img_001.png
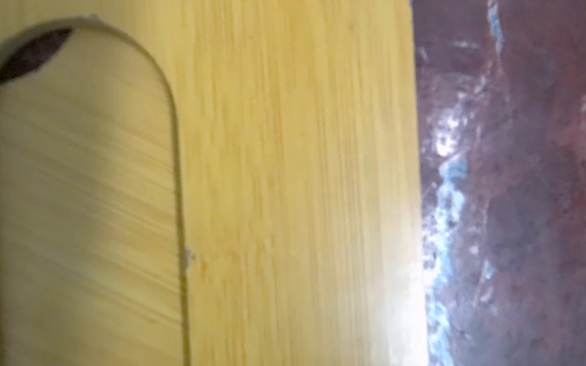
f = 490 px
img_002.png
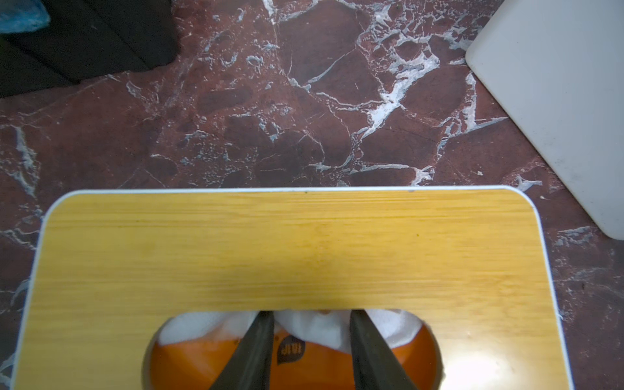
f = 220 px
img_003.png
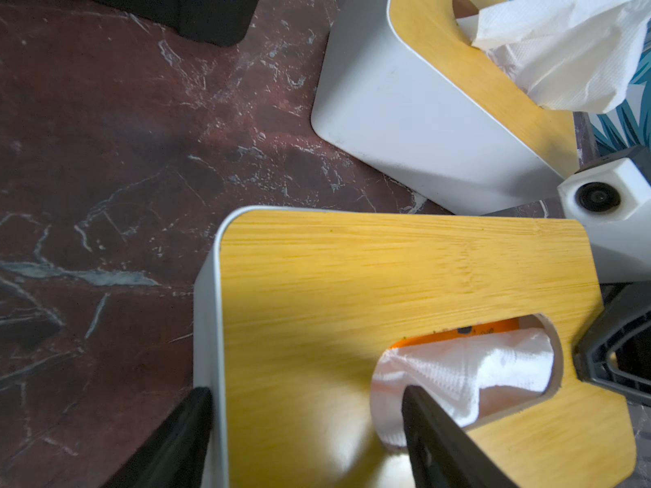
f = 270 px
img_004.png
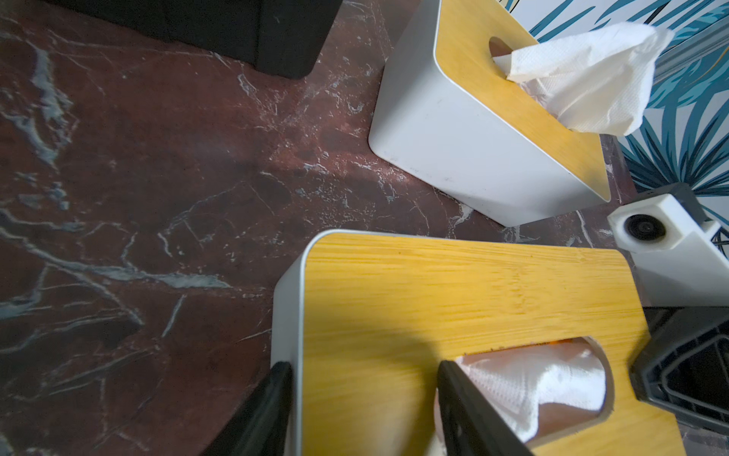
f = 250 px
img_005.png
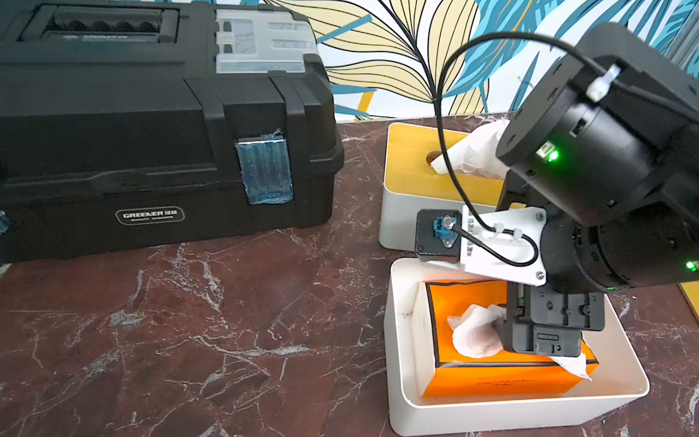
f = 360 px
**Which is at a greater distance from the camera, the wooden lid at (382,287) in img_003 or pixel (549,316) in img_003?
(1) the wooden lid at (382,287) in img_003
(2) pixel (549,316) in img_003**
2

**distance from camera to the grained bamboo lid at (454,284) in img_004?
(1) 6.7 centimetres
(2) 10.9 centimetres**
2

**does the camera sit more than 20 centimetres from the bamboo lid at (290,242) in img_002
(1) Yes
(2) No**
2

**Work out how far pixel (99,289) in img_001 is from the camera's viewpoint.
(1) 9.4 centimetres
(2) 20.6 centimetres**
1

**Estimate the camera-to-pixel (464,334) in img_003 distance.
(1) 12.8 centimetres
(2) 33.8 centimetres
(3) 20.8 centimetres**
1

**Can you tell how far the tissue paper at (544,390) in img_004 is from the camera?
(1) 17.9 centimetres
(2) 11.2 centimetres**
2

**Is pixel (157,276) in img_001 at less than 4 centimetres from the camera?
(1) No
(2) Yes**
1

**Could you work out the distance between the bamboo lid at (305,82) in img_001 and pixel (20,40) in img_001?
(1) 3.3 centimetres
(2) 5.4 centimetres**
2

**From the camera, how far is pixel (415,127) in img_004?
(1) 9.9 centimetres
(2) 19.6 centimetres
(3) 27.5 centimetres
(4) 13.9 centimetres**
2

